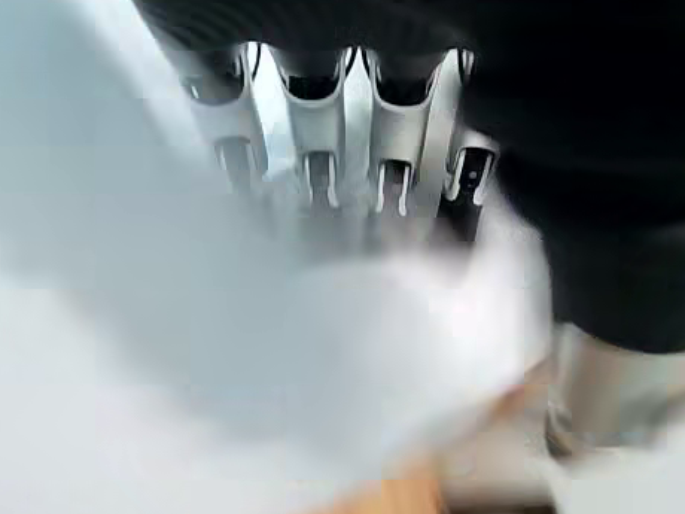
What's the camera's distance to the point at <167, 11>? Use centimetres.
Maybe 8.9 centimetres.
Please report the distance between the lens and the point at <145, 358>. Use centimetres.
Roughly 18.0 centimetres from the viewpoint.
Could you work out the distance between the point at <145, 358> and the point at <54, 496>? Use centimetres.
Around 5.4 centimetres, point to point.
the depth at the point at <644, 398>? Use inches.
Around 5.0 inches.
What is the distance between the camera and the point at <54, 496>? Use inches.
Close to 6.6 inches.
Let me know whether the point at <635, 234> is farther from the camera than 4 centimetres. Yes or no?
Yes
